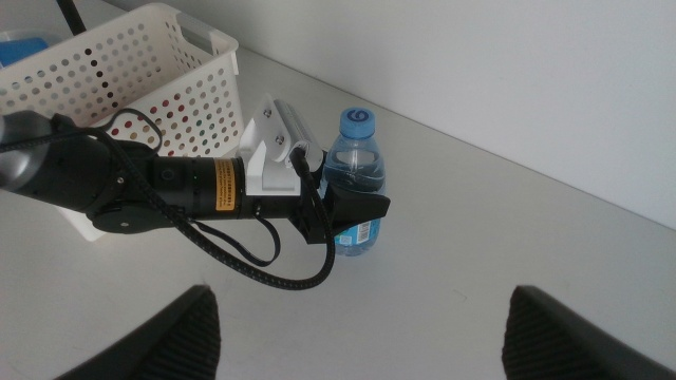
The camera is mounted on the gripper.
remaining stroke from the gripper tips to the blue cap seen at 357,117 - 13.3 in.
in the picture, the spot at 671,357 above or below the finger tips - Below.
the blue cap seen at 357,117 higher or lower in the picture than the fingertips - Higher.
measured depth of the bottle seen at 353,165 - 17.9 in.
